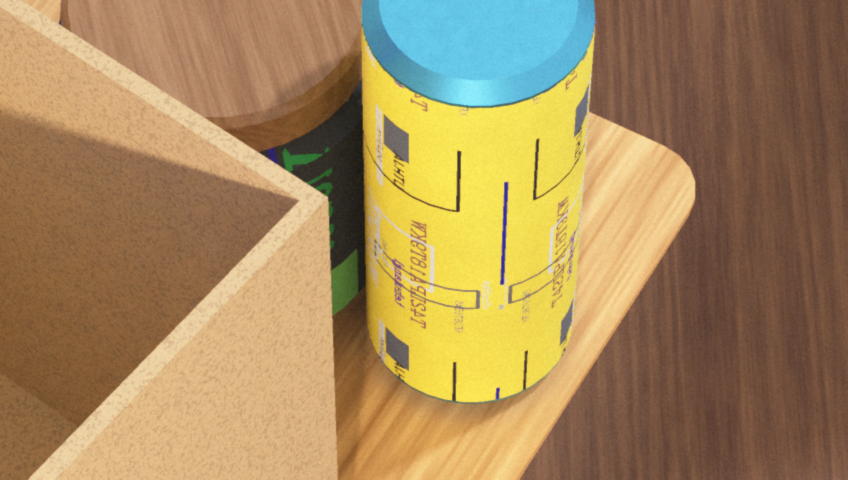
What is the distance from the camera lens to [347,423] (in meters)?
0.85

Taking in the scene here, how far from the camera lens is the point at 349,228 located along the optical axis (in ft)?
2.76

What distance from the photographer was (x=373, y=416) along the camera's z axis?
85.6cm

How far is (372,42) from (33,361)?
0.14 metres

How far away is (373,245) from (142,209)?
9.9cm

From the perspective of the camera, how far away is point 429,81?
0.75 meters

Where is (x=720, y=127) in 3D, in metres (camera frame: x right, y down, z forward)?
(0.161, -0.061, 1.836)

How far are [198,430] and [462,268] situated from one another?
126 mm

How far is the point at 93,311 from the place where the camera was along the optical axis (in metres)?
0.79

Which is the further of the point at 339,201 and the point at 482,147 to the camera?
the point at 339,201

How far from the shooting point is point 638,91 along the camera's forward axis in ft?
6.07

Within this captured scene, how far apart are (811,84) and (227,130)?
1.10 metres

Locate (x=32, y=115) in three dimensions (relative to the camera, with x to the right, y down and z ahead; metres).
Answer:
(-0.086, -0.027, 0.741)

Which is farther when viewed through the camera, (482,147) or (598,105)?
(598,105)

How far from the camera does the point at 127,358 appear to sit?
800 millimetres

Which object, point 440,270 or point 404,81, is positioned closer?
point 404,81

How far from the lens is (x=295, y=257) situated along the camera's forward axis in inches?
27.15
